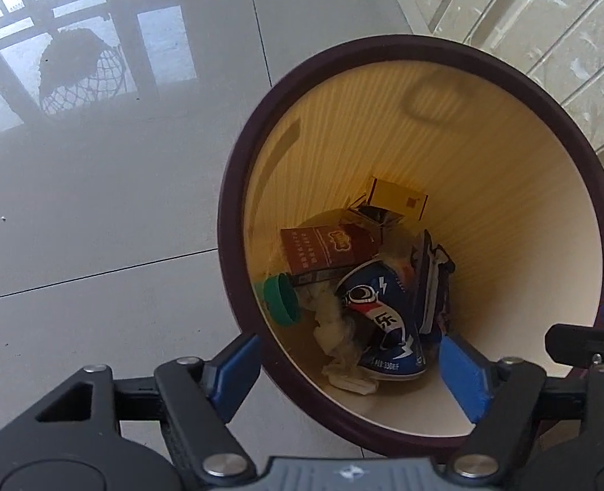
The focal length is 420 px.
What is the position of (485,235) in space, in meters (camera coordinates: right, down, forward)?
(0.165, -0.009, 0.358)

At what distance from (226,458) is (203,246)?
0.404m

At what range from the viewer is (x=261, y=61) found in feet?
1.717

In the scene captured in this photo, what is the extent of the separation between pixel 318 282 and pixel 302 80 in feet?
0.694

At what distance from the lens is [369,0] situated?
1.880ft

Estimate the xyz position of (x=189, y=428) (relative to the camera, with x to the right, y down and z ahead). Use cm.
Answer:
(-2.2, 3.4, 7.3)

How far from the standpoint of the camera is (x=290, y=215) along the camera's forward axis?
0.398 m

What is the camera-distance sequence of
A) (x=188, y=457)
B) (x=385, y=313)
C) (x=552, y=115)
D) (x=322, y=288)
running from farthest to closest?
1. (x=322, y=288)
2. (x=385, y=313)
3. (x=552, y=115)
4. (x=188, y=457)

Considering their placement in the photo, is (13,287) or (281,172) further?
(13,287)

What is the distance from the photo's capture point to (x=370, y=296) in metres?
0.339

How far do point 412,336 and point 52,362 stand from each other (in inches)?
15.11

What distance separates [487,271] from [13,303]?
0.518 metres

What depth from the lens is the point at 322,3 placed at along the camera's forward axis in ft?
1.842

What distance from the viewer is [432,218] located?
0.401m

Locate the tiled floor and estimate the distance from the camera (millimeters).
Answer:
[67, 181], 457 millimeters

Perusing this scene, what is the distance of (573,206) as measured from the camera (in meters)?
0.248

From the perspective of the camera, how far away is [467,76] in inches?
9.84

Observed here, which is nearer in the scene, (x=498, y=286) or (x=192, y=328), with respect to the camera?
(x=498, y=286)
